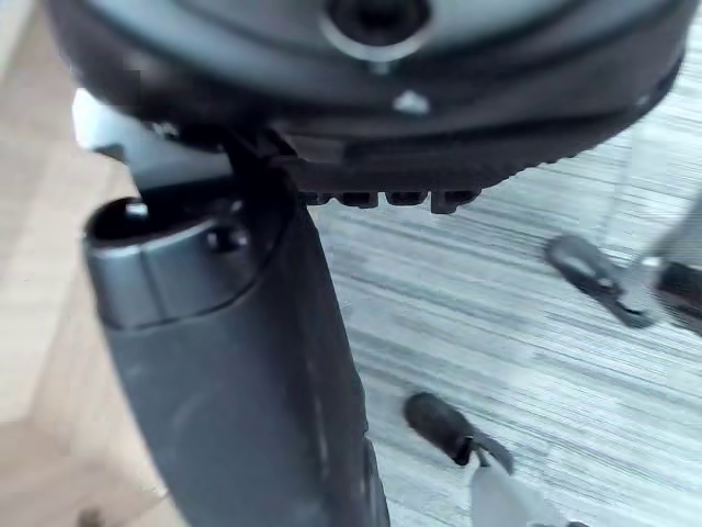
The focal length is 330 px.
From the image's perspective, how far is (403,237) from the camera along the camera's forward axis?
0.595 m

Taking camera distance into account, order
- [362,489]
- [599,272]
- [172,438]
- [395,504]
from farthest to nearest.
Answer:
[395,504] > [599,272] > [362,489] > [172,438]

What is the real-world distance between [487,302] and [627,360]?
22.2cm

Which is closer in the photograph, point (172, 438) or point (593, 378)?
point (172, 438)

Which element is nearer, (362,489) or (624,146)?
(362,489)

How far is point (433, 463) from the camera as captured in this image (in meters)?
0.577

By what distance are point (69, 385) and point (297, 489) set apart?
0.803 metres

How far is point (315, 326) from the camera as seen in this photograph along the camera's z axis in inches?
2.52

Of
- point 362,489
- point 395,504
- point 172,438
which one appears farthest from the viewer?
point 395,504

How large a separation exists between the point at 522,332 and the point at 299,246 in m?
0.573

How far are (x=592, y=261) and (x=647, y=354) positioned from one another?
0.170 metres

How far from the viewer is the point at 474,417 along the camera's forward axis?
56.4cm

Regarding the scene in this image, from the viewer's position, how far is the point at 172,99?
0.163ft

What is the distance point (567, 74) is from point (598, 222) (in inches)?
23.31

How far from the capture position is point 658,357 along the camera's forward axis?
0.507 meters

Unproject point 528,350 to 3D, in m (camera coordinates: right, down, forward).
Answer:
(0.278, 0.134, 0.547)

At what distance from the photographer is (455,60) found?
0.048 meters

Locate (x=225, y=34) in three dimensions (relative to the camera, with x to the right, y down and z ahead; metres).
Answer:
(-0.017, -0.030, 0.043)

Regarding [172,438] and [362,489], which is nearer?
[172,438]

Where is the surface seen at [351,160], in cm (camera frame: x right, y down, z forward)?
(-0.1, -2.1, 6.4)

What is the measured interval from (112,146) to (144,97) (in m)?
0.012

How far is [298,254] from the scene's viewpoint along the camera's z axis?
0.061 meters

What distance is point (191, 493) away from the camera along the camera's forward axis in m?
0.060
